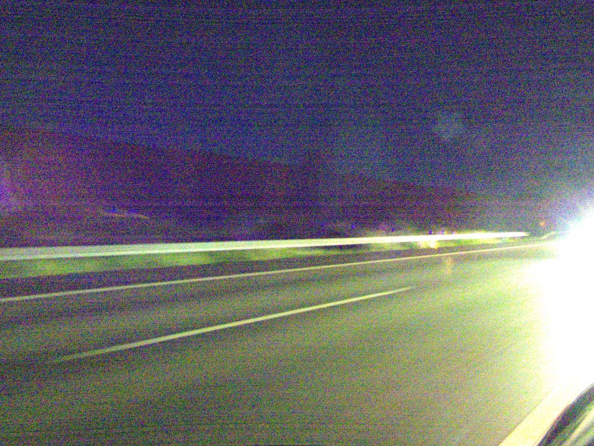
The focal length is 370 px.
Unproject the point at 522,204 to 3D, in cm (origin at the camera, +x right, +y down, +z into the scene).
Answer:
(3044, -238, 5049)

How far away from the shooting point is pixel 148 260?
39.2ft

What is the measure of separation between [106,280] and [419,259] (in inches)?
448

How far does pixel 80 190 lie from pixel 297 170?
35.2 feet

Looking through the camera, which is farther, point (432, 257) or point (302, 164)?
point (302, 164)

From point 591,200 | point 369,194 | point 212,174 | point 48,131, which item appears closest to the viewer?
point 48,131

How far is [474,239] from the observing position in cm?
2738

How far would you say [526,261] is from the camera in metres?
14.2

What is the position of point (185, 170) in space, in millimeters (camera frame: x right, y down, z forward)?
(-5601, -2563, 18339)

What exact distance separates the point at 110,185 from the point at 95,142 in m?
1.83

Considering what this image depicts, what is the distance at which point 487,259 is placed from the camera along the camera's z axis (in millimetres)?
14878

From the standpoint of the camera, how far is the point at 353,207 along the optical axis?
27.0 meters

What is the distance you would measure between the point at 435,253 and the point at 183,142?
13.4 metres

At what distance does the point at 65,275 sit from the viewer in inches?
373

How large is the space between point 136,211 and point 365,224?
1516 centimetres

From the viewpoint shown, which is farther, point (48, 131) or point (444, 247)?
point (444, 247)

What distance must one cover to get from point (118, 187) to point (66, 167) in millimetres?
2134

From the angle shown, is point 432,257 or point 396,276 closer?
point 396,276

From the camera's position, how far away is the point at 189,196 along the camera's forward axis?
1842 centimetres

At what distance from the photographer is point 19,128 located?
45.1ft

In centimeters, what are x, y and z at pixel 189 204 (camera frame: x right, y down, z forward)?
(-541, -90, 1842)

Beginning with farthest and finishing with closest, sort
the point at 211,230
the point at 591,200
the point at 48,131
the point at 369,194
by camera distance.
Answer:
the point at 591,200 → the point at 369,194 → the point at 211,230 → the point at 48,131

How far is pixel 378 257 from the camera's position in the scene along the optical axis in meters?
15.5
